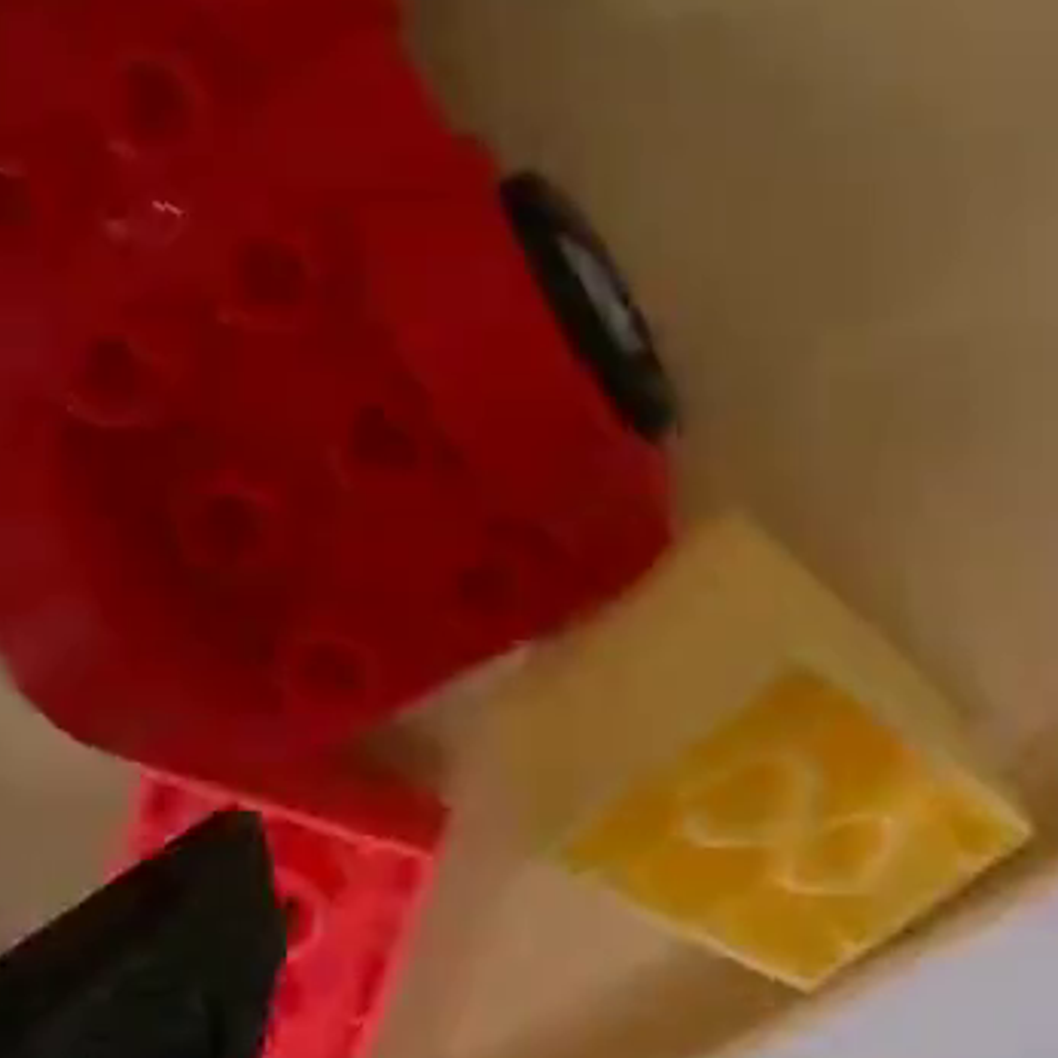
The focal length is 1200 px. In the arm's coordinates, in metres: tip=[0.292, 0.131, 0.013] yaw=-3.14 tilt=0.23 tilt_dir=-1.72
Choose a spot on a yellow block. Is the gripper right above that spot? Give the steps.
Yellow block: pixel (766, 806)
Going straight down, the gripper lands at: (703, 779)
Offset right in the picture ≈ 0.006 m
Offset up in the picture ≈ -0.006 m
Picture right, in the arm's axes = (cos(yaw), sin(yaw)) = (cos(-3.14), sin(-3.14)) = (-1.000, -0.002)
Picture up, in the arm's axes = (-sin(yaw), cos(yaw)) = (0.002, -1.000)
Move = offset right × picture right + offset up × picture up = 0.006 × (-1.000, -0.002) + (-0.006) × (0.002, -1.000) = (-0.006, 0.006) m
New position = tip + move = (0.292, 0.131) + (-0.006, 0.006) = (0.286, 0.137) m
Length of the move = √((-0.006)² + 0.006²) = 0.008 m
Lined up (within 0.02 m)? 0.008 < 0.02, so yes
